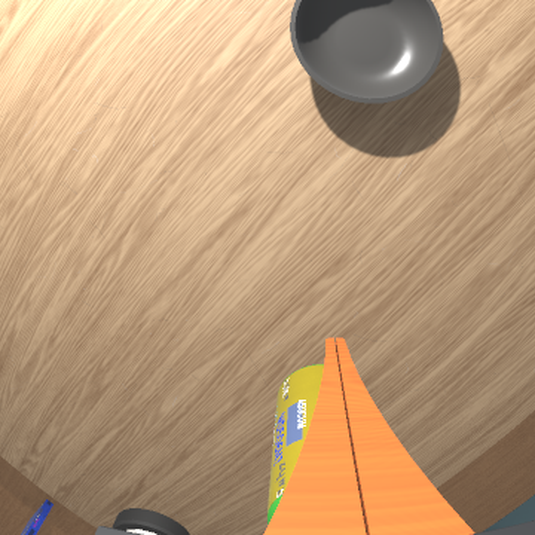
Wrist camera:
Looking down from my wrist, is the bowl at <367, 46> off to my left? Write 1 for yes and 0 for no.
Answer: 0
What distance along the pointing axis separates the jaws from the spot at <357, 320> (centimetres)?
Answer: Roughly 12.7 cm ahead of the tips.
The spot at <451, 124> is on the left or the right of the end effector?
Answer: Right.
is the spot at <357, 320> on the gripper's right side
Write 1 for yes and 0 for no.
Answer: 1
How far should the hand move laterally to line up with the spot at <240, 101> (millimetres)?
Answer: For the spot at <240, 101>: 52 mm left.
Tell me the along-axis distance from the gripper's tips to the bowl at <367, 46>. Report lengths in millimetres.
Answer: About 120 mm.
